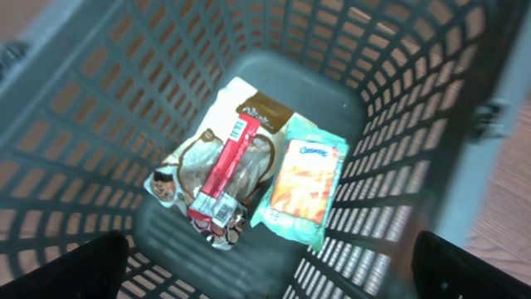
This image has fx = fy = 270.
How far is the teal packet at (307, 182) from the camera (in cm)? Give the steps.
Actual size ≈ 5.9 cm
Edge pixels: (278, 172), (334, 193)
Size in the image = sqrt((334 - 278)^2 + (193 - 172)^2) = 60 px
Distance = focal length * actual size / size in the image = 270 * 5.9 / 60 = 26.6 cm
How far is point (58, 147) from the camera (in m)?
0.22
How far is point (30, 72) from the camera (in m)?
0.18
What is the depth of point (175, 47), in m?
0.29
